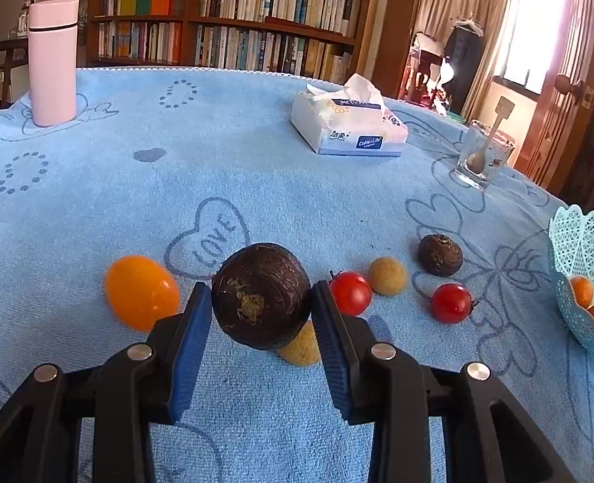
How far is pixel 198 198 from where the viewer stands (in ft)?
0.805

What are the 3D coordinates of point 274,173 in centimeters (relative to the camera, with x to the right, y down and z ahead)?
(-2.1, -6.3, 29.5)

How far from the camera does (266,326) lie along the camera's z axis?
0.381 ft

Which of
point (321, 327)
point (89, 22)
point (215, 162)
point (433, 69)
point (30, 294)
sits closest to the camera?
point (321, 327)

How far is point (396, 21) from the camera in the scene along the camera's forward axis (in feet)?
3.642

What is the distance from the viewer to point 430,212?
30.2cm

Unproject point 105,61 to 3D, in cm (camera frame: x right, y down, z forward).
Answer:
(-112.0, -104.7, 144.9)

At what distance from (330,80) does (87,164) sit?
1164 mm

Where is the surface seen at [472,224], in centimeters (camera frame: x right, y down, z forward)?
(18.6, -1.3, 30.6)

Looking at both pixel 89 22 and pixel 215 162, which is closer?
pixel 215 162

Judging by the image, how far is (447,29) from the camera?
3.673 meters

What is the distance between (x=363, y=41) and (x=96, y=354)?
1232mm

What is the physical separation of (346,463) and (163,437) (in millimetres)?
84

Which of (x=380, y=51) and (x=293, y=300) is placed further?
(x=380, y=51)

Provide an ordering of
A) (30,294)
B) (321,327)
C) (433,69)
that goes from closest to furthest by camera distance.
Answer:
(321,327) < (30,294) < (433,69)

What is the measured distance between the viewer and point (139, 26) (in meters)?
1.309

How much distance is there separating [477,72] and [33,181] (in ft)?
16.038

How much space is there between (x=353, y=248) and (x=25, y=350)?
0.228m

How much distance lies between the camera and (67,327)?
0.138 metres

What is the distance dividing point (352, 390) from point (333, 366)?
1.5 centimetres

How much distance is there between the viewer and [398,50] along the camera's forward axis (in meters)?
1.182

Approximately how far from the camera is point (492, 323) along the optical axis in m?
0.210
